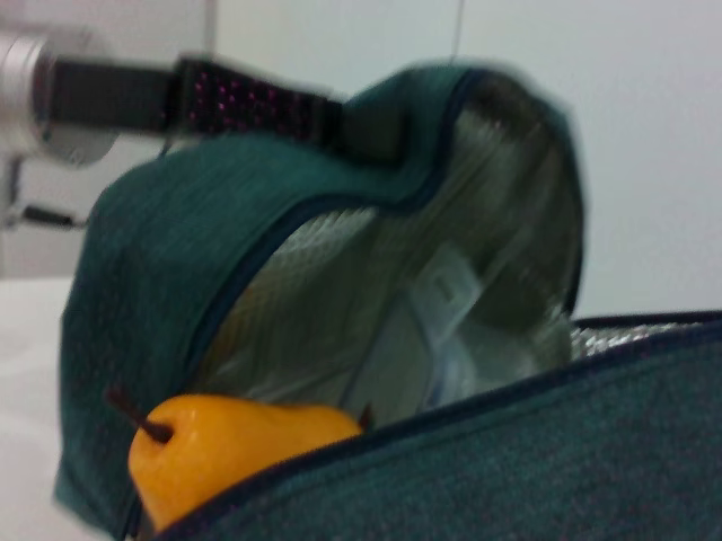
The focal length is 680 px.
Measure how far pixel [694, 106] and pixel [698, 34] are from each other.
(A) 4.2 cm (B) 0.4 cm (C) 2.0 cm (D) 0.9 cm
(A) 4.2 cm
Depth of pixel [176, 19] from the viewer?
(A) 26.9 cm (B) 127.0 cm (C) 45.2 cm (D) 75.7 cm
(B) 127.0 cm
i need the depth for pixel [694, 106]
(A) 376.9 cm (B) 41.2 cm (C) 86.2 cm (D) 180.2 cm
(B) 41.2 cm
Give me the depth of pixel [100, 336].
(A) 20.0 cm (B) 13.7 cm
(A) 20.0 cm
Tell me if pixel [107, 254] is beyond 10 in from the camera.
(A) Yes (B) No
(B) No
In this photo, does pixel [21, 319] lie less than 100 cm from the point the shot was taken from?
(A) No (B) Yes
(B) Yes
